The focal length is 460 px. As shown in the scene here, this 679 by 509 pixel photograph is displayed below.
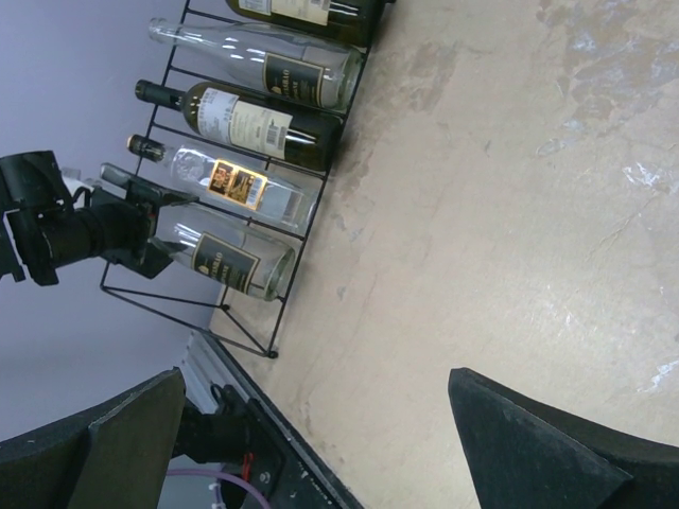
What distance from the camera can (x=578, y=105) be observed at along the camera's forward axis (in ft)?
1.229

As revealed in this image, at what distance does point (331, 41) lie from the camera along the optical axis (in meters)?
0.594

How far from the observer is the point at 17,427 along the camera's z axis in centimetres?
75.8

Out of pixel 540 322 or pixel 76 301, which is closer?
pixel 540 322

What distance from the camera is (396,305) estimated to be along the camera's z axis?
48.1 cm

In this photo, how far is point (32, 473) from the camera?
65 mm

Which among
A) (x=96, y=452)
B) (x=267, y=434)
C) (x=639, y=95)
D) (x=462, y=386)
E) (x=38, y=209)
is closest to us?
(x=96, y=452)

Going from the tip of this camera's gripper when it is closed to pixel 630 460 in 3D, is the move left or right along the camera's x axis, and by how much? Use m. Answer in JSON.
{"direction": "right", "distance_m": 0.048}

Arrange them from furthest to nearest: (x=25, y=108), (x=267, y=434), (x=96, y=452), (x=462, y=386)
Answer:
(x=25, y=108), (x=267, y=434), (x=462, y=386), (x=96, y=452)

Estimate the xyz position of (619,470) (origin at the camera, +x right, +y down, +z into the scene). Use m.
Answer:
(0.039, 0.030, 0.065)

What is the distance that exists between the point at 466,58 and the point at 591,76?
0.147 metres

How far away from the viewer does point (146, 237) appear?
53.7 centimetres

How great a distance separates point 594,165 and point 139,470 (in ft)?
1.198

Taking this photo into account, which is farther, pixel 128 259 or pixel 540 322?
pixel 128 259

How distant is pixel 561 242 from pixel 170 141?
1.750 ft

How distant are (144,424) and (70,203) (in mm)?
445

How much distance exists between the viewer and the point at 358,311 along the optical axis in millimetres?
526

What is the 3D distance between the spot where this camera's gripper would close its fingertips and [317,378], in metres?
0.428

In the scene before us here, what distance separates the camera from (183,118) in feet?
2.139

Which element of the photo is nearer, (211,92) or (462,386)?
(462,386)

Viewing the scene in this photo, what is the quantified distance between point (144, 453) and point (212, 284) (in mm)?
795

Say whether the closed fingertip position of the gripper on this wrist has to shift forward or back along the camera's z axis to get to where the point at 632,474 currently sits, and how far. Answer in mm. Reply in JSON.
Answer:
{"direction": "back", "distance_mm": 83}

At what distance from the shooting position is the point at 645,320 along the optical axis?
302 mm

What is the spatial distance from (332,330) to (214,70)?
39.2 centimetres

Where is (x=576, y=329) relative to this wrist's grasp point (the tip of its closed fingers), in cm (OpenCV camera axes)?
(17.8, 1.6, 18.9)

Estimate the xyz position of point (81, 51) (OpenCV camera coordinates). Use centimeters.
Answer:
(-39.0, -30.6, 67.7)

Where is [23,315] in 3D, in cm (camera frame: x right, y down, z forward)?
(-51.5, 9.9, 72.4)
